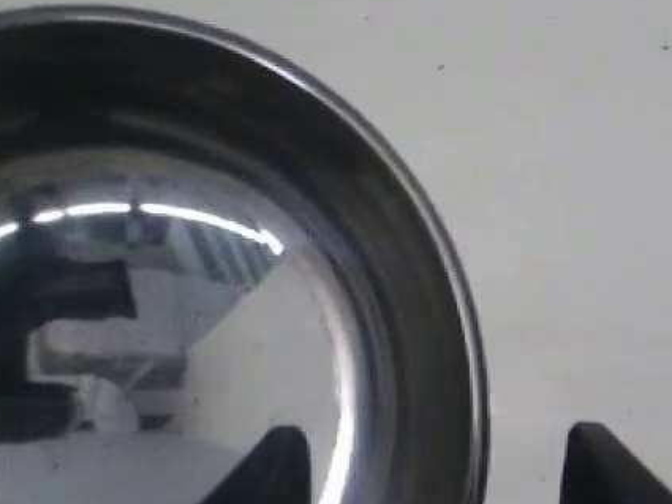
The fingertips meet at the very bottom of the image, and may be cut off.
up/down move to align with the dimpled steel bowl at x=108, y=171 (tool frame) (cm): 3.7 up
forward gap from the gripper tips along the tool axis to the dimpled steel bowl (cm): 5.1
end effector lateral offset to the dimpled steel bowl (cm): 6.4 to the left
